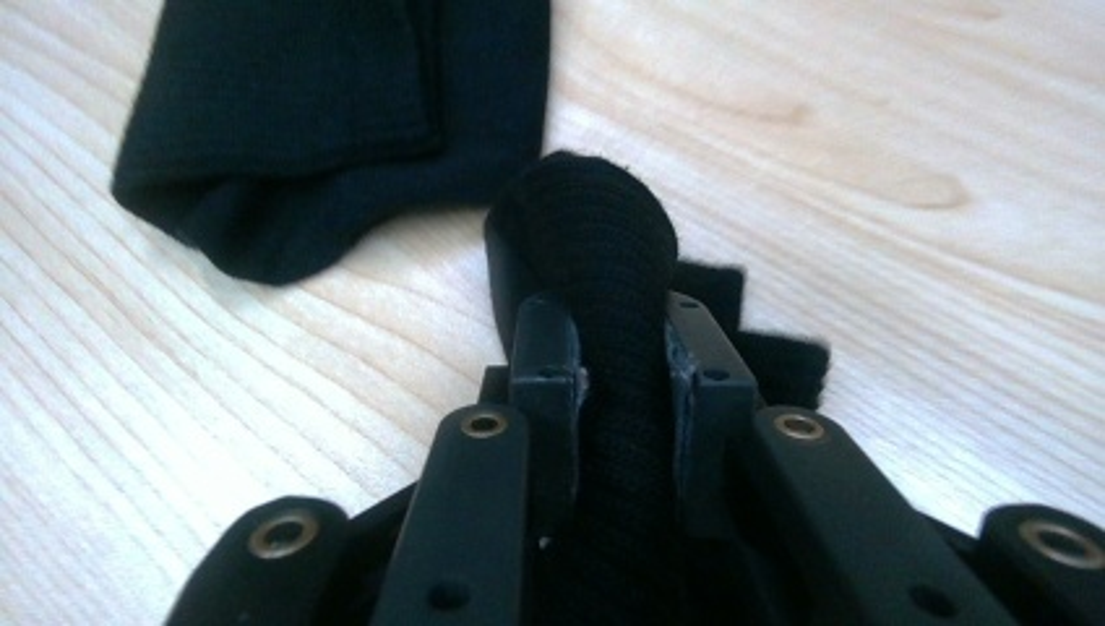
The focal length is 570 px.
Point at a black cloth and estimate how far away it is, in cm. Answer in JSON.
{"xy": [332, 113], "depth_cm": 13.2}
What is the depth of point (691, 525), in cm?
7.8
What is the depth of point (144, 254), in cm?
14.2
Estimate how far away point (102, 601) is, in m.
0.109
